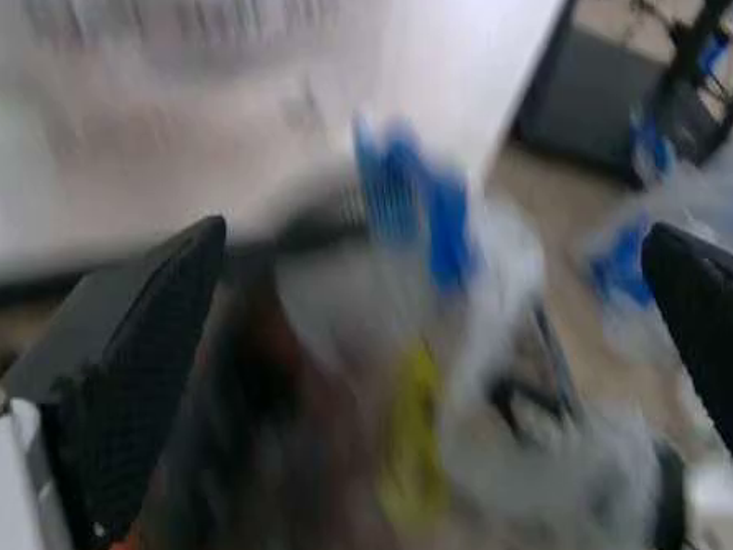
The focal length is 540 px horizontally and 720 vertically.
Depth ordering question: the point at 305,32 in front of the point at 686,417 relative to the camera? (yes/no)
Yes
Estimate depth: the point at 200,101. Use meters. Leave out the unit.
0.405
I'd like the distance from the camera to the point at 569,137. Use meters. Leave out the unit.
1.039
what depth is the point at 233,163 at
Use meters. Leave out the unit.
0.460
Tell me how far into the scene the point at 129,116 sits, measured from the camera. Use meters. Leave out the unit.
0.382
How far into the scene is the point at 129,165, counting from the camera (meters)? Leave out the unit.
0.403
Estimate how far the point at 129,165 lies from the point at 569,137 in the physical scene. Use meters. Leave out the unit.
0.873
